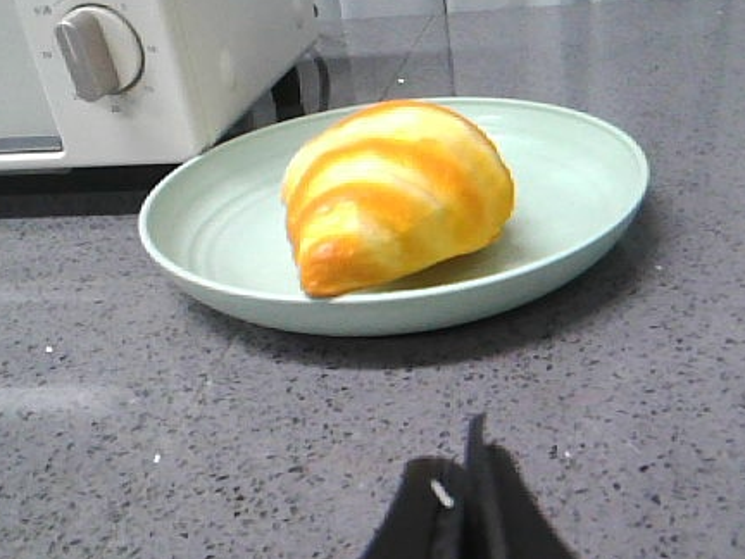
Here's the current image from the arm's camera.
Query: Which way is the plate @ (214, 216), left or right of the gripper jaws?
Options: left | right
Result: left
Query: How much further along its pointing direction must the tool tip go to reach the level of the plate @ (214, 216)?
Options: 24.9 cm | 53.6 cm
Result: 24.9 cm
